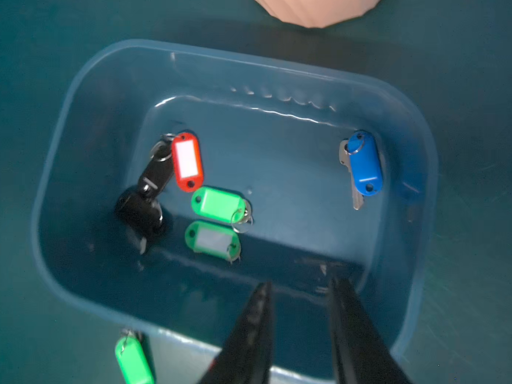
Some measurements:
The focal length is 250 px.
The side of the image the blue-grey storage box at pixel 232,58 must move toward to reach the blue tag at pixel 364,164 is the right.
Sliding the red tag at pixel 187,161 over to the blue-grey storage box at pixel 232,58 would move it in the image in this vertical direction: up.
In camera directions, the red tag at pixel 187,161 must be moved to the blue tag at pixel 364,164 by 148 mm right, 2 mm down and 16 mm back.
